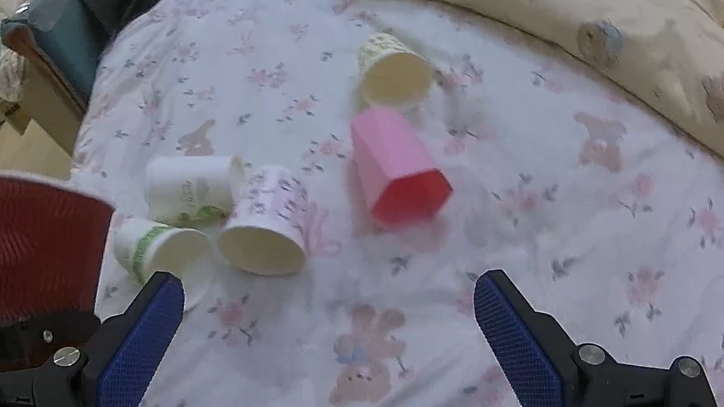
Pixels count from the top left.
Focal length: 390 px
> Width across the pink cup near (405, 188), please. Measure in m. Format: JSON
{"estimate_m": 0.06}
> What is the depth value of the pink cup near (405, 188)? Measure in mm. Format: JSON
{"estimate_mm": 277}
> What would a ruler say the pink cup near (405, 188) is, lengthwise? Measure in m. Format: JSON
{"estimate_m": 0.11}
